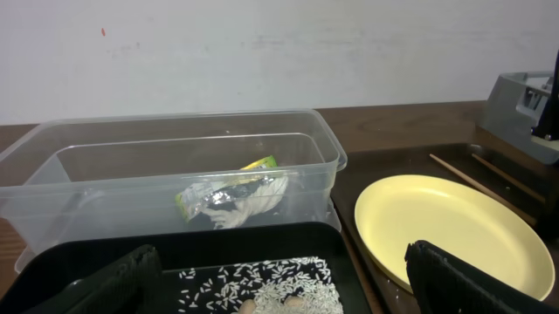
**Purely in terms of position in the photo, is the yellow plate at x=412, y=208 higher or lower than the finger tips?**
Higher

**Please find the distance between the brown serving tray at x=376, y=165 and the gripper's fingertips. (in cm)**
Around 36.3 centimeters

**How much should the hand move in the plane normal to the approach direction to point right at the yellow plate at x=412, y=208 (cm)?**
Right by 16.1 centimeters and down by 13.6 centimeters

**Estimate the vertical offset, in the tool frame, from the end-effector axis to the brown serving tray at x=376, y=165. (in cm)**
Down by 12.6 centimeters

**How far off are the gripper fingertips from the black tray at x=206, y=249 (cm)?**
Around 19.1 centimeters

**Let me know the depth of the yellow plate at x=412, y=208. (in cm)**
Around 34.7 centimeters

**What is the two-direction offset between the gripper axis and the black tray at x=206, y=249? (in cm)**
Left by 7.0 centimeters and down by 12.2 centimeters

